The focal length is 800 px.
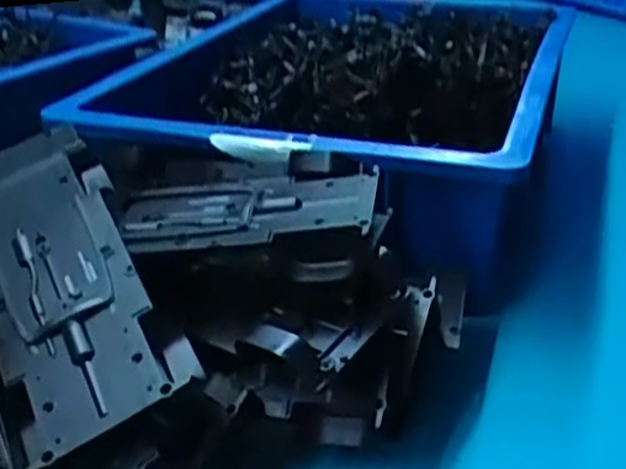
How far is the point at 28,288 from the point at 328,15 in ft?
1.65

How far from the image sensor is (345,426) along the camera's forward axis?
377 millimetres

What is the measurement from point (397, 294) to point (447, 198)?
0.12m

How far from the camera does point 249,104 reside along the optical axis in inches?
25.18

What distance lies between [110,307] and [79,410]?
4.9 centimetres

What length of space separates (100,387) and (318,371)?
8.9 centimetres

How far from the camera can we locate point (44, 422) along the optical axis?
0.32 meters

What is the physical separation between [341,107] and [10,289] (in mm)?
378

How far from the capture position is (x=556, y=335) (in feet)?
3.34

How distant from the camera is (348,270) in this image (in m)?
0.36

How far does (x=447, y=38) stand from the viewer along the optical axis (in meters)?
0.72

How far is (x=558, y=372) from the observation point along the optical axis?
1.08 meters

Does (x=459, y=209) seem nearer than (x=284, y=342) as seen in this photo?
No

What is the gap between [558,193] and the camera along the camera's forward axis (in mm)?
783

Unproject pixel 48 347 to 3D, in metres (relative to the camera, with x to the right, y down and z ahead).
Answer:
(-0.113, 0.049, 0.346)

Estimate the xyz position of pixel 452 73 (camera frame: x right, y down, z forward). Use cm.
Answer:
(13.0, -14.9, 73.8)

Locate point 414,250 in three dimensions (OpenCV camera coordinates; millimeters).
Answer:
(64, 10, 505)

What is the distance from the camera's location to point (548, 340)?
1.01m

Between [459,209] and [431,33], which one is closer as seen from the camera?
[459,209]

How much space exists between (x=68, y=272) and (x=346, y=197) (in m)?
0.14

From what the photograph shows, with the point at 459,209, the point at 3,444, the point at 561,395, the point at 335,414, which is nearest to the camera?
the point at 3,444

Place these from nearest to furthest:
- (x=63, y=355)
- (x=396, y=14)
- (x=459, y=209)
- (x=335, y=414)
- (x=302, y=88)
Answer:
(x=63, y=355)
(x=335, y=414)
(x=459, y=209)
(x=302, y=88)
(x=396, y=14)

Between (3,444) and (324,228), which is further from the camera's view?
(324,228)
